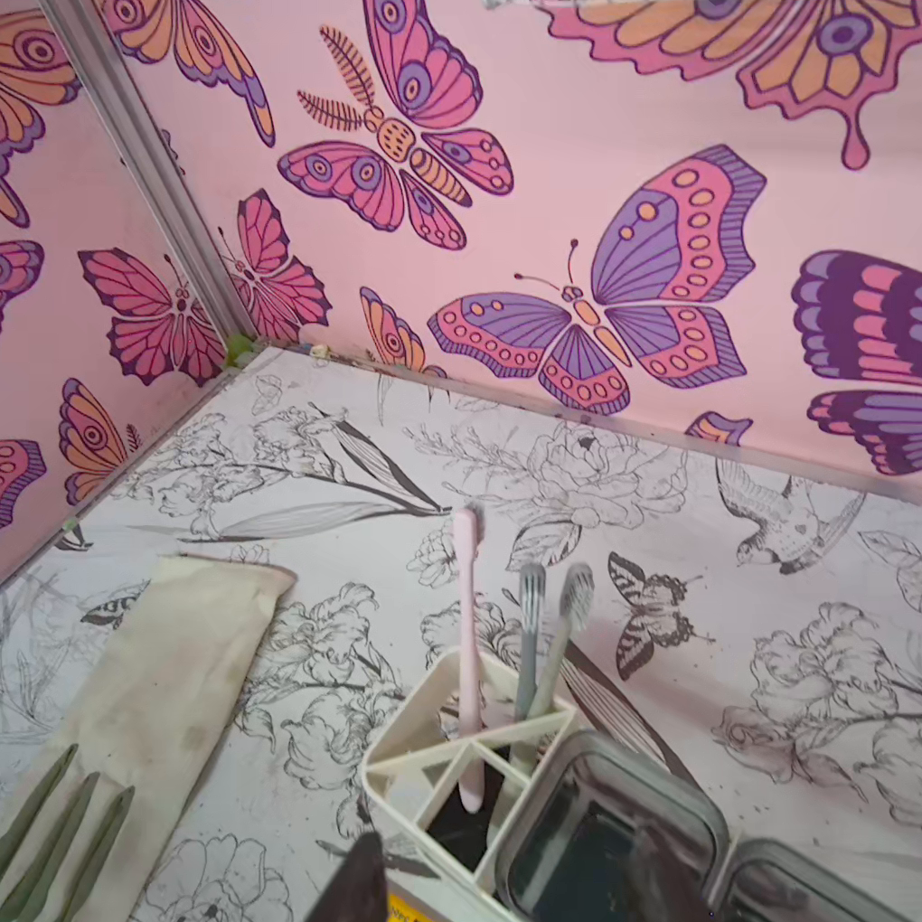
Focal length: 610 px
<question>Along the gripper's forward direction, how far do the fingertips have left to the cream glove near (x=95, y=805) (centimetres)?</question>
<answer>Roughly 20.4 cm.</answer>
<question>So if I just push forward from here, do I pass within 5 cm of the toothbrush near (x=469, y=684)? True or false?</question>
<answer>false</answer>
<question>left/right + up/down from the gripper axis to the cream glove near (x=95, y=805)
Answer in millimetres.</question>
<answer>Move the gripper 261 mm to the left and 235 mm down.</answer>
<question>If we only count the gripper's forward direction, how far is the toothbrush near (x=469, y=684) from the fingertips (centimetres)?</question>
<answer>Looks like 16.8 cm.</answer>
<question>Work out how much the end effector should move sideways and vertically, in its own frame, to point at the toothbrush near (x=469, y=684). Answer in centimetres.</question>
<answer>The sideways and vertical offset from the gripper's axis to the toothbrush near (x=469, y=684) is 1.9 cm to the left and 11.1 cm down.</answer>
